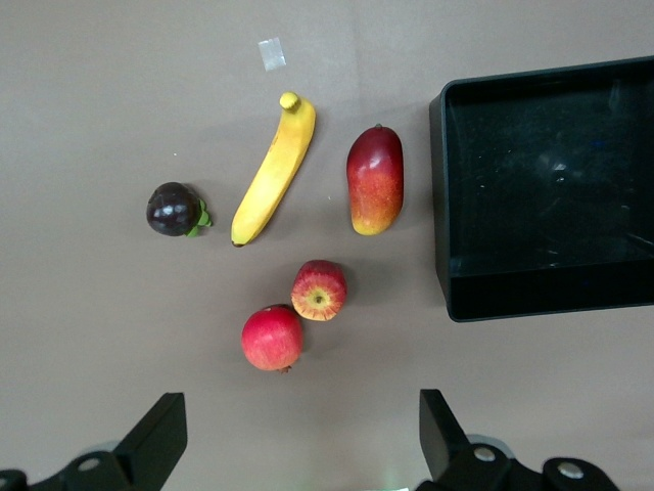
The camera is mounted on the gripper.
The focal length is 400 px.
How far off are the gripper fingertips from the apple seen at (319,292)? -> My estimate: 11.6in.
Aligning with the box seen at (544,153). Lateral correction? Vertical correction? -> Shift 10.2in to the right and 5.8in up.
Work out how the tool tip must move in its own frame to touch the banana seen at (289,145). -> Move 1.4in to the left, 6.0in up and 11.1in forward.
